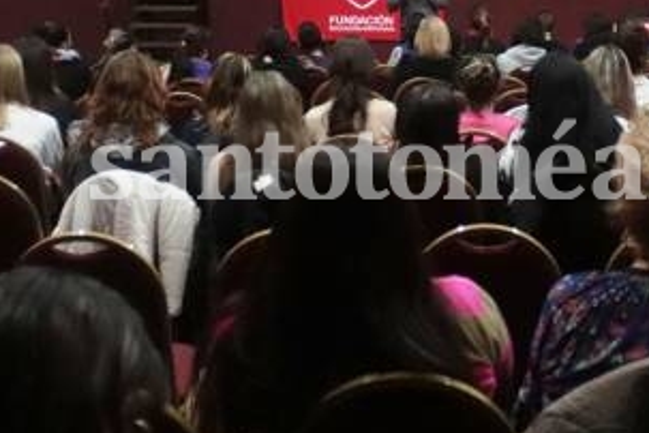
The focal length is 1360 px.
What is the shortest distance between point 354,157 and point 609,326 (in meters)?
0.52

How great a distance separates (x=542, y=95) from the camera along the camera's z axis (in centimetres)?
414

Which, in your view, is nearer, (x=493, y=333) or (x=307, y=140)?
(x=493, y=333)

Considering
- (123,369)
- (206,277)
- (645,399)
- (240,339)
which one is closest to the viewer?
(123,369)

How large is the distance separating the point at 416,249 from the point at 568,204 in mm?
1719

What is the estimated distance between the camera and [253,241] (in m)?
3.17

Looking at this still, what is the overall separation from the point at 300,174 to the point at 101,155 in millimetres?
1949

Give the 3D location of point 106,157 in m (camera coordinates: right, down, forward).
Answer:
(-0.65, -0.18, 4.15)

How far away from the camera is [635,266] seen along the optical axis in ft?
7.66

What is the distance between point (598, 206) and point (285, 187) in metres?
1.58

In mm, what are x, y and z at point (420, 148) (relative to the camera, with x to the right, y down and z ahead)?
(296, -207, 4170)

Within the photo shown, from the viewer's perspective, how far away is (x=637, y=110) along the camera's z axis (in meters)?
5.09

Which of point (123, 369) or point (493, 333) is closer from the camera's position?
point (123, 369)

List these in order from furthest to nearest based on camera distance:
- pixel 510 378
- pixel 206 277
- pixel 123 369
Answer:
pixel 206 277 → pixel 510 378 → pixel 123 369

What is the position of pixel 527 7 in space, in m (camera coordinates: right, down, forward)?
(1.82, -1.87, 12.01)

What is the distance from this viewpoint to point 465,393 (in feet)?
6.77

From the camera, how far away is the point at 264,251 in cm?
232

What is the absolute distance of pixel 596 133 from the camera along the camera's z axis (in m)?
4.10

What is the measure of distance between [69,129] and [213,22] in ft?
22.7

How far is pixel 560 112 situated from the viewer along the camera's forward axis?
13.5 feet

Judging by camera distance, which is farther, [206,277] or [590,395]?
[206,277]

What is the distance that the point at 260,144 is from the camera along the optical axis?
4.11 metres

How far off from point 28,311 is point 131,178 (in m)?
2.42
